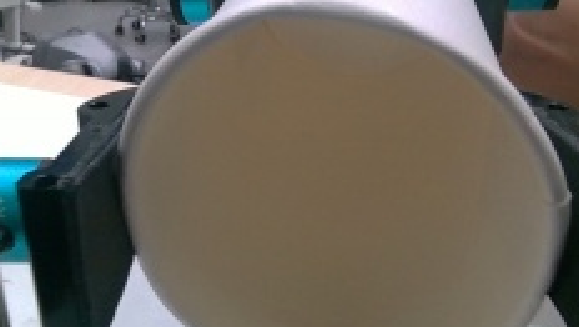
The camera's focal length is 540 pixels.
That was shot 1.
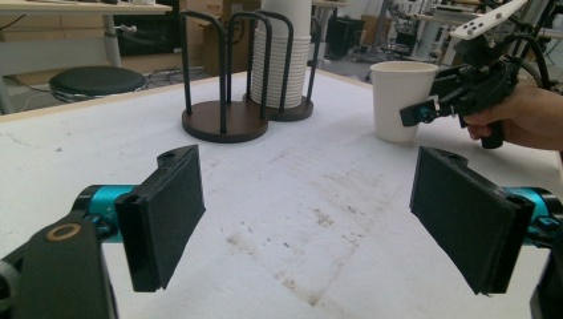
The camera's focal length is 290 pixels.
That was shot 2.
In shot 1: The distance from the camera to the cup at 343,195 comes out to 85 millimeters.
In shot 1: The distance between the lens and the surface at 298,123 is 81 millimeters.
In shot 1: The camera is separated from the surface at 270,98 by 80 millimeters.
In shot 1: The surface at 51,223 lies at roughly 76 millimeters from the camera.
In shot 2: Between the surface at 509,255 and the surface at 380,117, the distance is 327 millimeters.
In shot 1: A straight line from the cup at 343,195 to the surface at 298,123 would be 14 millimeters long.
